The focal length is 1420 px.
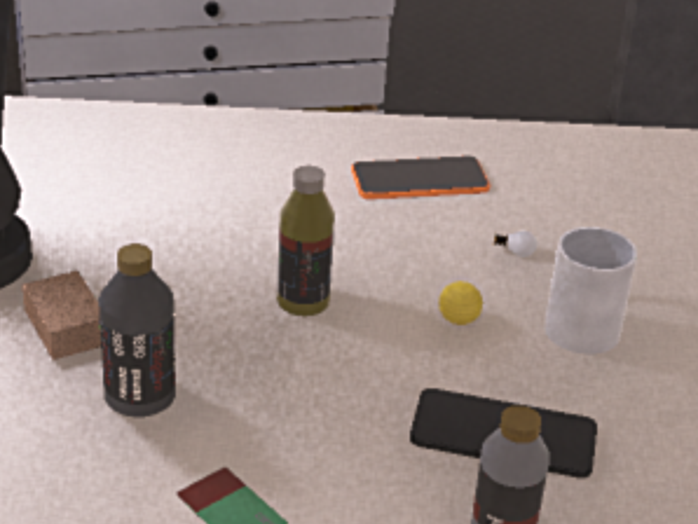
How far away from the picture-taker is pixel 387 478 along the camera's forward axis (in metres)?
1.220

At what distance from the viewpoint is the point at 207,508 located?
3.853 ft

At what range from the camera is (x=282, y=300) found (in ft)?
4.592

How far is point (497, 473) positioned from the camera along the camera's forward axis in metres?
1.118

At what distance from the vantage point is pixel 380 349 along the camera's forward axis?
1.363m

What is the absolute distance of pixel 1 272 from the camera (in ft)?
4.565

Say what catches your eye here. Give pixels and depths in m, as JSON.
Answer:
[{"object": "mug", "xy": [589, 293], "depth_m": 1.336}, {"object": "box", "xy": [64, 314], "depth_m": 1.324}, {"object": "bottle", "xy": [137, 335], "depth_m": 1.209}, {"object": "phone", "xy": [420, 176], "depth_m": 1.609}]

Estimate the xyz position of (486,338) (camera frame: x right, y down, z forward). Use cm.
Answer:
(13.1, 7.4, 138.7)

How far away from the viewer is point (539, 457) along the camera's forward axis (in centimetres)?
111.8

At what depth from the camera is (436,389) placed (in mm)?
1307
